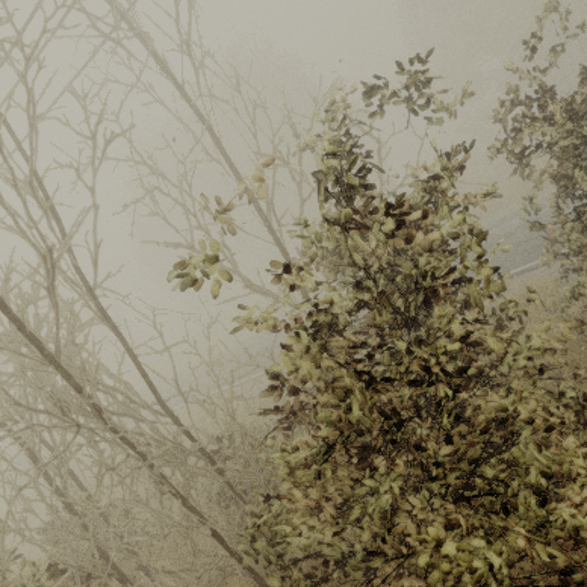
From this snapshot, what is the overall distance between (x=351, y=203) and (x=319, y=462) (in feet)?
6.60

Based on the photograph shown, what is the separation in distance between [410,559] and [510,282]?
429 inches

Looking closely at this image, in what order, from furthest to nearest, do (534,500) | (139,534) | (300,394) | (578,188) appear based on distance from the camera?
(139,534)
(578,188)
(300,394)
(534,500)

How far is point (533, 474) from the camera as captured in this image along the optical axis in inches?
144

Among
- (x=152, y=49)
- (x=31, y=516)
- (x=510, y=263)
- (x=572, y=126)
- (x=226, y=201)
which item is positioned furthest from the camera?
(x=226, y=201)

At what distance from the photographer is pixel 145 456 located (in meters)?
5.18

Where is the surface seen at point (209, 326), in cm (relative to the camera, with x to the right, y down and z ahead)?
(-144, 59, 797)

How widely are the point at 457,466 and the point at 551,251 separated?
5811mm

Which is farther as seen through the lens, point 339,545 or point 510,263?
point 510,263

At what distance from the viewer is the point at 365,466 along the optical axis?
13.8 ft

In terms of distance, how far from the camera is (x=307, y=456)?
14.2 ft

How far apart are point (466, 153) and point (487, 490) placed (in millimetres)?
3474

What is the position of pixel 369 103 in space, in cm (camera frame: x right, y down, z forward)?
(82, -210, 589)

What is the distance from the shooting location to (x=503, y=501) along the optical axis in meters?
4.29

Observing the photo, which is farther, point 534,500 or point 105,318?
point 105,318

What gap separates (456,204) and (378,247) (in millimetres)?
927

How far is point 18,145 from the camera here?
5.87m

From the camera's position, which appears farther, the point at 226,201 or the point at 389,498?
the point at 226,201

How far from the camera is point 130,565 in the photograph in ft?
35.0

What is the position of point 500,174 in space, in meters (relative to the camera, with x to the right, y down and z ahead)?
(11.13, -6.27, 28.93)

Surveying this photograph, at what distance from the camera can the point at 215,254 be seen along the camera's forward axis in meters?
2.87
